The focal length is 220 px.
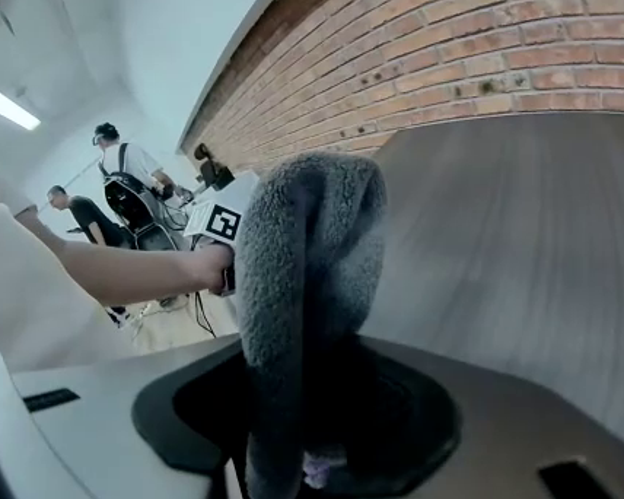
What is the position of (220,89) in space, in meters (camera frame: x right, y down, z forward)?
(-0.674, -1.178, 1.317)

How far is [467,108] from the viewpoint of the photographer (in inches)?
21.00

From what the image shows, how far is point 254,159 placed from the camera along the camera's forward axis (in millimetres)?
1769

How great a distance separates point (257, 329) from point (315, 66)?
3.464 feet

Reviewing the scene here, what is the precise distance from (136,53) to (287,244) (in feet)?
9.970

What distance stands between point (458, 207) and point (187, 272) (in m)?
0.476

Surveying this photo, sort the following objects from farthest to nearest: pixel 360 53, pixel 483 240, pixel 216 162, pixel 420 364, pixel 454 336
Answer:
pixel 216 162 > pixel 360 53 > pixel 483 240 > pixel 454 336 > pixel 420 364

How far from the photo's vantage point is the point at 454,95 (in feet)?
1.738

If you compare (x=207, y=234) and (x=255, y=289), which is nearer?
(x=255, y=289)

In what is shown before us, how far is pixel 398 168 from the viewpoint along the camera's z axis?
21.40 inches

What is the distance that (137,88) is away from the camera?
2.107 metres

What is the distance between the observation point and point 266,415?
0.073 metres

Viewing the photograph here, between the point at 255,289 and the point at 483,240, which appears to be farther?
the point at 483,240

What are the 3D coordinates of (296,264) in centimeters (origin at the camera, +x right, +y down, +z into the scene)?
(-0.5, 0.5, 7.1)

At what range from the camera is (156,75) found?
148.4 cm

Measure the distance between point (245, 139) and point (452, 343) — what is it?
1.850 m

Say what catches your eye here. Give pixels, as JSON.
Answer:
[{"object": "cloth", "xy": [303, 256]}]

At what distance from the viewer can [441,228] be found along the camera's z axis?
0.337 metres
